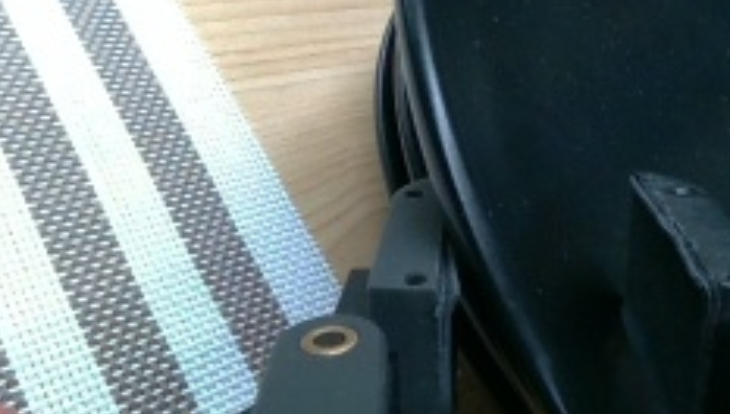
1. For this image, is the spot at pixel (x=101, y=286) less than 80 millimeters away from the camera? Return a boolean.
false
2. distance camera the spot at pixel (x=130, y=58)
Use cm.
16.5
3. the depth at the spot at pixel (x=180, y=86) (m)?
0.166
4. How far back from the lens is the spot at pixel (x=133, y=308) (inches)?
5.2
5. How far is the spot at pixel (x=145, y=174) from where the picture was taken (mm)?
150
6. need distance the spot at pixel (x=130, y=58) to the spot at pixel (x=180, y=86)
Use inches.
0.5
